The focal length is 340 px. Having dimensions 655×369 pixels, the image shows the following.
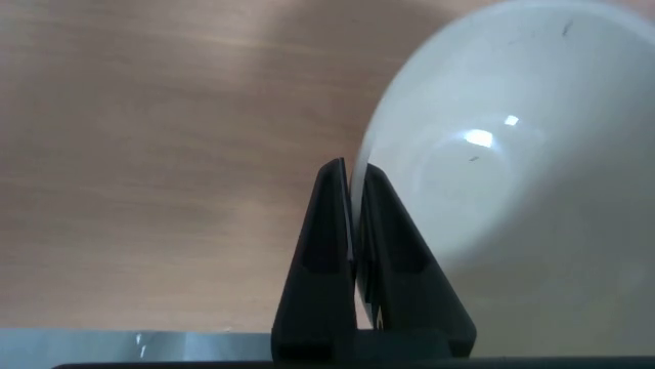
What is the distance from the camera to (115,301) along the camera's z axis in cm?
16.0

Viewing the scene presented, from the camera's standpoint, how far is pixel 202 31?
174 mm

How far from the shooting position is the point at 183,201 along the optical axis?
166mm

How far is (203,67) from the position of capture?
0.172 meters

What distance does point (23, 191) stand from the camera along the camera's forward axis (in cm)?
16.0

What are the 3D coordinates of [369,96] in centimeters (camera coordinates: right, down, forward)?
(2.3, -4.9, 18.0)

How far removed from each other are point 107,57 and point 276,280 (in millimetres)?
141

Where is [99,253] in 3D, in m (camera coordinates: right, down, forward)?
(-0.110, 0.032, 0.161)

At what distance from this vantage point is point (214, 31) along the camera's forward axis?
0.572ft

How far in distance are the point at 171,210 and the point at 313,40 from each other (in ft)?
0.378

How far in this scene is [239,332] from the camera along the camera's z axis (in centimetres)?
16.5

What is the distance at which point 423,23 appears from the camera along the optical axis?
0.607ft

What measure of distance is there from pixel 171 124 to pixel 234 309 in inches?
3.85

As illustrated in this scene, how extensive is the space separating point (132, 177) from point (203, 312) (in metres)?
0.075

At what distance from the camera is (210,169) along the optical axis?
0.169 m

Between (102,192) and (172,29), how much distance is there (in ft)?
0.296

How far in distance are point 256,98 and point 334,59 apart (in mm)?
47

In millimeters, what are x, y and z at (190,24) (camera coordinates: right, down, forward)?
(-71, -86, 173)
